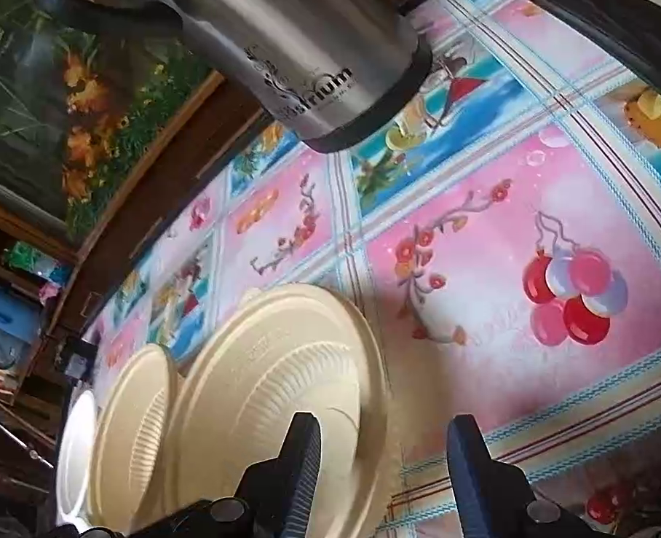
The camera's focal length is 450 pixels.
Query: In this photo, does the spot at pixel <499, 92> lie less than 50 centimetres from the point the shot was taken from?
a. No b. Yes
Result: b
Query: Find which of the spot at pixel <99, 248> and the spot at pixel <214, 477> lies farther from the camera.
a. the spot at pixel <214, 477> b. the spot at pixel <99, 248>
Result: b
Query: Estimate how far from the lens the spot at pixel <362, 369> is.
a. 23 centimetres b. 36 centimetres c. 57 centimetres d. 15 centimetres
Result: d
